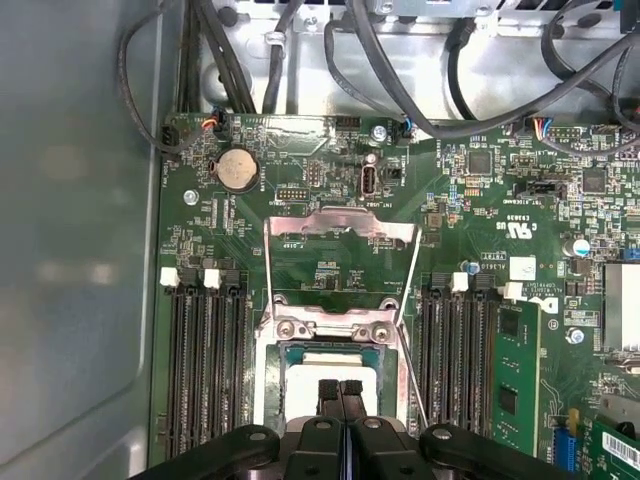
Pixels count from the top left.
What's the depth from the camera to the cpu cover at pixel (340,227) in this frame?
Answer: The cpu cover at pixel (340,227) sits about 0.195 metres away.
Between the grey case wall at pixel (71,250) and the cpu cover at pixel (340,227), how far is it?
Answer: Best guess: 0.113 metres.
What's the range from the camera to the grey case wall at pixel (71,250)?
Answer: Close to 0.137 metres.
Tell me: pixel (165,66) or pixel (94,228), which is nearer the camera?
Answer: That would be pixel (94,228).
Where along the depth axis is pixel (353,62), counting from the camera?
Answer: Its depth is about 0.218 metres.
